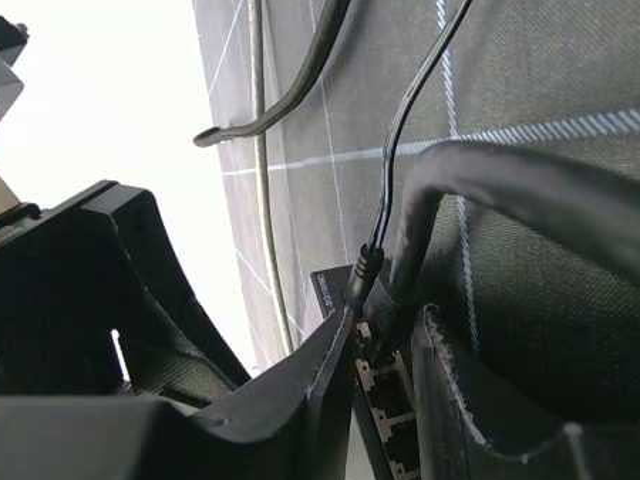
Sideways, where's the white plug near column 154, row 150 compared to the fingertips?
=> No white plug in view, so I can't say.
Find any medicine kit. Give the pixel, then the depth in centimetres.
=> I don't see the medicine kit anywhere in the frame.
How far sideways must you move the gripper to be aligned with the plug near column 366, row 281?
=> 0.4 cm left
